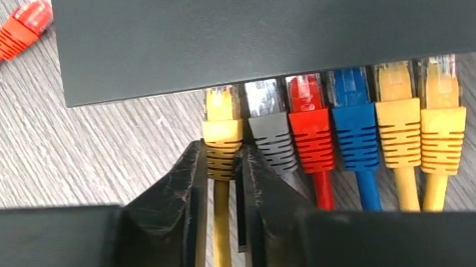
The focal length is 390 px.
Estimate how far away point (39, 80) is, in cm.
17.7
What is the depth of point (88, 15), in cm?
13.3
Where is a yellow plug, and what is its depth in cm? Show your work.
Pixel: (443, 113)
Edges: (421, 133), (463, 132)
Size in pixels = √((463 − 421)² + (133 − 132)²) = 42 px
Real size ≈ 1.2 cm
Depth = focal length × real size ÷ size in pixels = 390 × 1.2 ÷ 42 = 11.1 cm
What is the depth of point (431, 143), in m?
0.123
